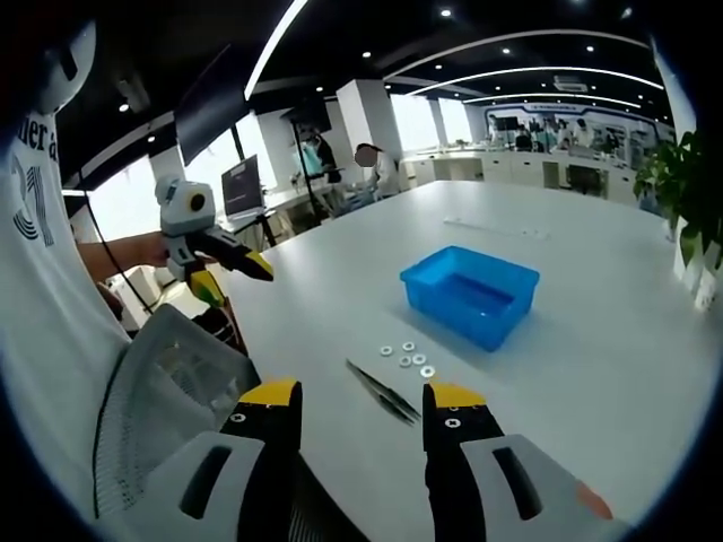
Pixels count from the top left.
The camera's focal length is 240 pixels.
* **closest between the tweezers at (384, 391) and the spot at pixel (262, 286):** the tweezers at (384, 391)
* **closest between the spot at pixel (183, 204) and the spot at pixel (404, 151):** the spot at pixel (183, 204)
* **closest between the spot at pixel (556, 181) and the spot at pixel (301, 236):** the spot at pixel (301, 236)
